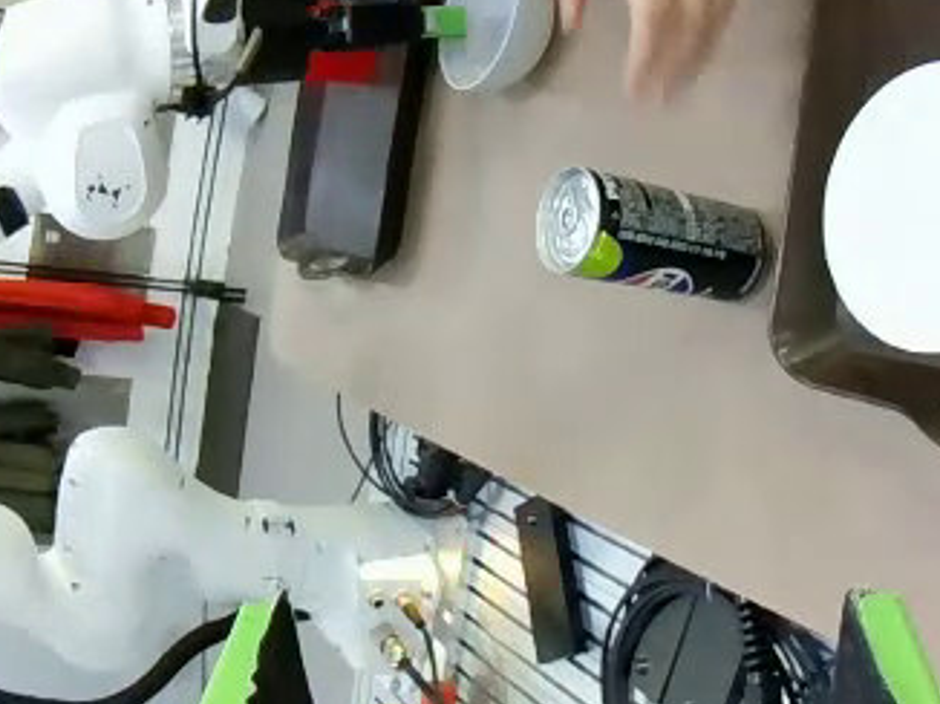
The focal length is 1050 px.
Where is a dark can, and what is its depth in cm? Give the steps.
Pixel: (630, 232)
Opposite edges: (642, 283), (661, 190)
Apparent size = √((661 - 642)² + (283 - 190)²) = 95 px
Actual size ≈ 4.6 cm
Depth = focal length · actual size / apparent size = 1050 · 4.6 / 95 = 50.8 cm
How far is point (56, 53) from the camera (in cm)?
62.4
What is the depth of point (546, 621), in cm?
91.0
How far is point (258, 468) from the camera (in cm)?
414.9
